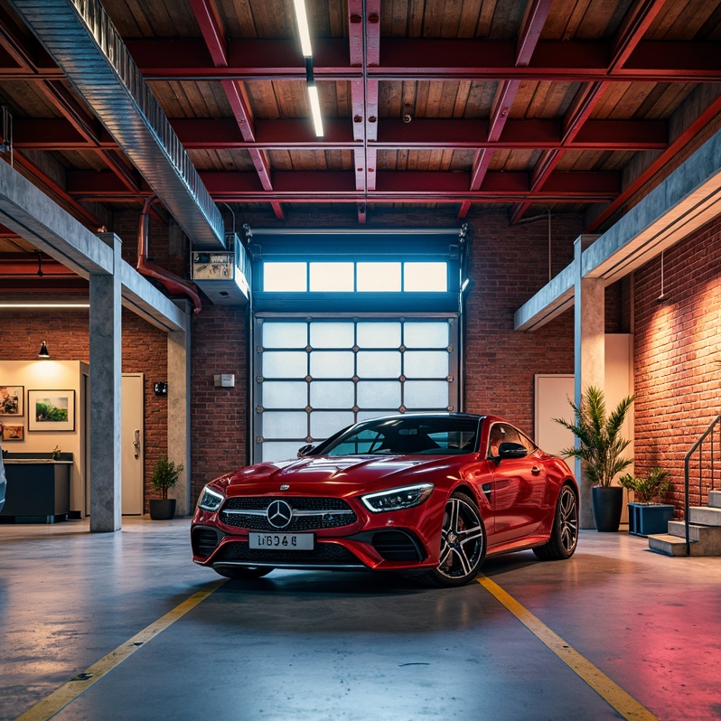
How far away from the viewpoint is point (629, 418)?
46.6 feet

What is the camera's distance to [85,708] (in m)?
3.12

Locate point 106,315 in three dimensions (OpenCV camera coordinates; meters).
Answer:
(-3.50, -0.61, 11.95)

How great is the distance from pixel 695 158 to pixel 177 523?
9619mm

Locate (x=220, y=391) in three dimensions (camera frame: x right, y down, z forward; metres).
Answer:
(-2.67, 0.60, 16.48)

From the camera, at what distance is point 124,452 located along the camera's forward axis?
649 inches

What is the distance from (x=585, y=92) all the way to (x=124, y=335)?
10.0m

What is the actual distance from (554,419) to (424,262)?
406 cm

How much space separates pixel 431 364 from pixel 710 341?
19.3 feet

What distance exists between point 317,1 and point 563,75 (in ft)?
9.00

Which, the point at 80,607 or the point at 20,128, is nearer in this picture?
the point at 80,607

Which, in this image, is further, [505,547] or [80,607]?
[505,547]

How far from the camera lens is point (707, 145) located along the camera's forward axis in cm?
774

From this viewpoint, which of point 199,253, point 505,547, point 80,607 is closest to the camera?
point 80,607

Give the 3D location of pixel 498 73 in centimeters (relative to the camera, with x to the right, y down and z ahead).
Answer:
(147, -306, 935)

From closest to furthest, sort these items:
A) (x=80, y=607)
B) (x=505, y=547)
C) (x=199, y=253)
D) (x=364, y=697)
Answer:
(x=364, y=697) < (x=80, y=607) < (x=505, y=547) < (x=199, y=253)

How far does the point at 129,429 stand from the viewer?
16541mm

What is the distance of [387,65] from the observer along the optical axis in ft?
30.5

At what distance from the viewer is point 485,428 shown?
7.18m

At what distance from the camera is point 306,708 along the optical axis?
307 centimetres

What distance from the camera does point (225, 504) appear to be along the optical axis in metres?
5.93

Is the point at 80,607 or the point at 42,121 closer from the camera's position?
the point at 80,607

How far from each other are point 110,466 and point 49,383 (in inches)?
160
